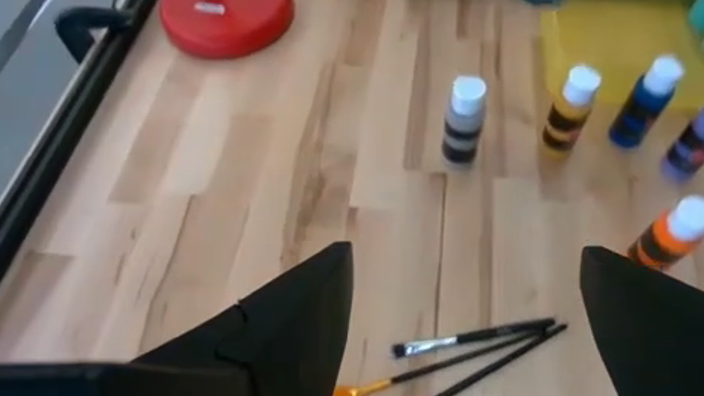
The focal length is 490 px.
Q: From the wrist camera view, how far is the white cap seen at (692, 219) from the fingertips? No need to be exact.
A: 29 centimetres
